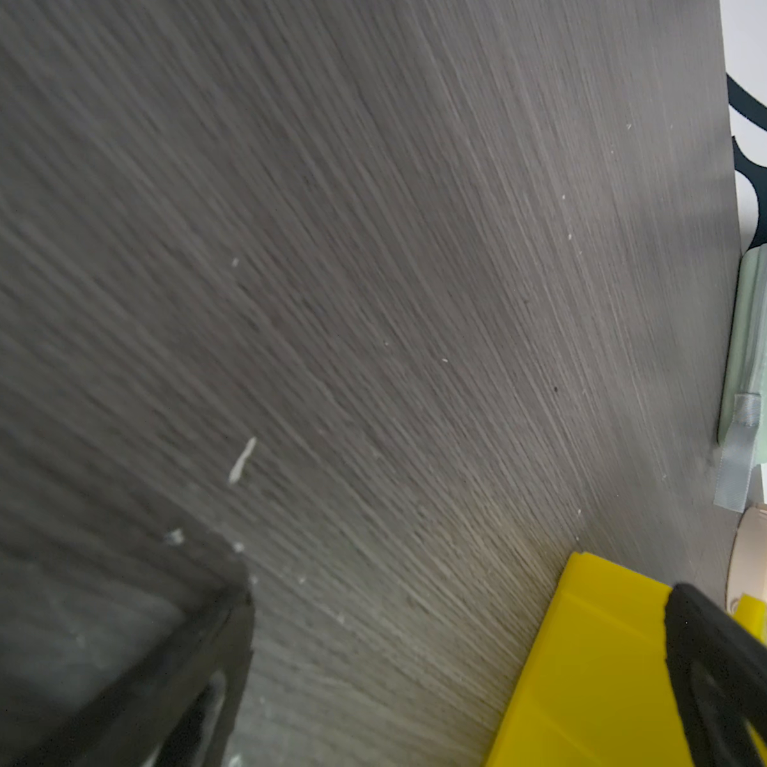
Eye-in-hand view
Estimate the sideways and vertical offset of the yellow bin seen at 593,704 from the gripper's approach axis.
5.6 cm to the right, 9.0 cm down
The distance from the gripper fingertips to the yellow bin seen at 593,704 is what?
11.0 cm
